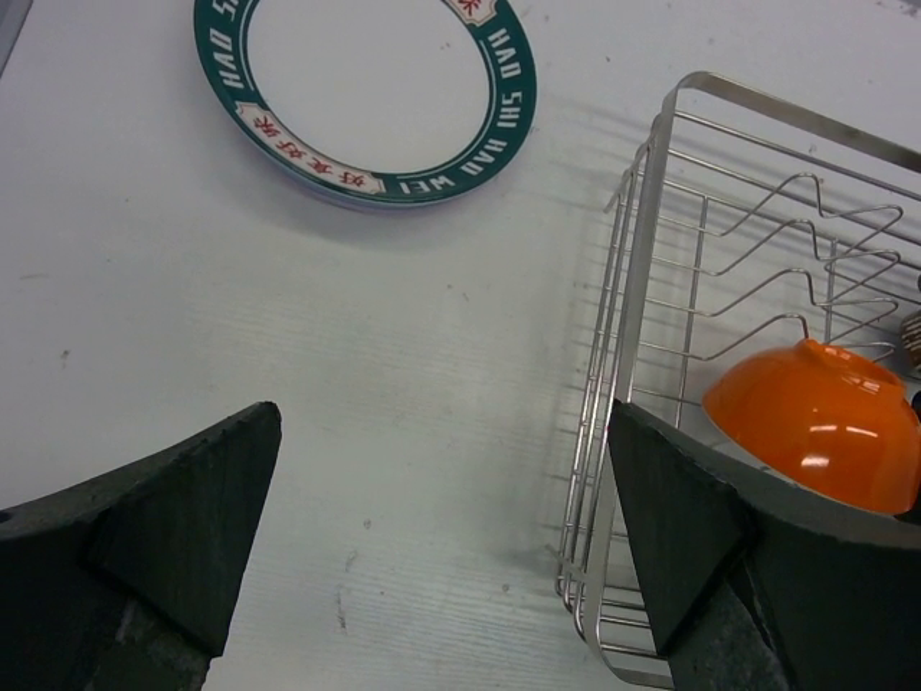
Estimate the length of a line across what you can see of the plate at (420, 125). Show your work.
Physical size ≈ 18.3 cm
Edge pixels: (222, 103), (534, 103)
Size in the image = 534 - 222 = 312 px
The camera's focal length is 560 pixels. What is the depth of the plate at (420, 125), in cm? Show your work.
Depth = focal length × physical size / size in the image = 560 × 18.3 / 312 = 32.8 cm
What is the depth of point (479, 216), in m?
0.38
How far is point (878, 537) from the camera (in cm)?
6.4
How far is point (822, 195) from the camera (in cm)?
44.8
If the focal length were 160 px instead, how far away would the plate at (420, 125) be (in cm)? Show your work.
Depth = focal length × physical size / size in the image = 160 × 18.3 / 312 = 9.4 cm
